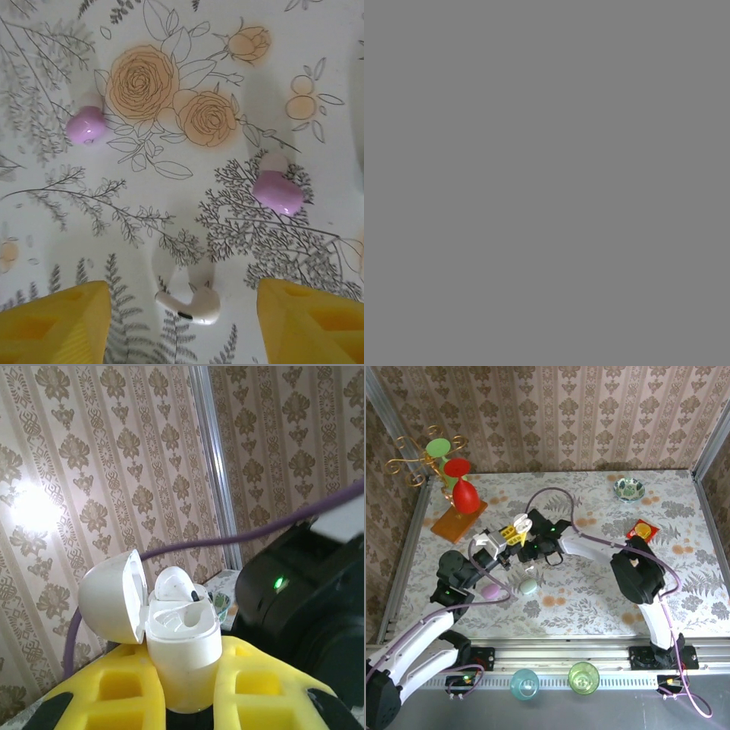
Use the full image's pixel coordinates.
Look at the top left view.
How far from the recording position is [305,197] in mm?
133

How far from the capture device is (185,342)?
0.150 m

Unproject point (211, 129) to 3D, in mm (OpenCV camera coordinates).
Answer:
(14, -26, 145)

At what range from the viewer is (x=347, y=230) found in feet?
0.422

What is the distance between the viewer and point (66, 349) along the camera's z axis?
6.1cm

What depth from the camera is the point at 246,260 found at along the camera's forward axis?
14.1cm

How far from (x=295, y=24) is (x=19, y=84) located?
15.7 cm

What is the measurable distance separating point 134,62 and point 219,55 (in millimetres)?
45

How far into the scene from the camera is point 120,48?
15.8 centimetres

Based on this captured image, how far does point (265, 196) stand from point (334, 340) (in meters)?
0.073

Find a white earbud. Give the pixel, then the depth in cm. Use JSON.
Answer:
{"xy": [205, 306], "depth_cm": 13.7}

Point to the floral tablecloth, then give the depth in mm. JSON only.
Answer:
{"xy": [163, 98], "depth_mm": 152}

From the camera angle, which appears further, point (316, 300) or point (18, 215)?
point (18, 215)

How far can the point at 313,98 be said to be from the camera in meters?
0.132

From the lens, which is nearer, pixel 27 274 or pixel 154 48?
pixel 154 48

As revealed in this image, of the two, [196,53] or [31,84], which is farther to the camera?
[31,84]

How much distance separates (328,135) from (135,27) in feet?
0.365

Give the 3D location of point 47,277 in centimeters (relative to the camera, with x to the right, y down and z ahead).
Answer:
(-7.9, 5.6, 17.3)

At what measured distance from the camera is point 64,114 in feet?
0.553
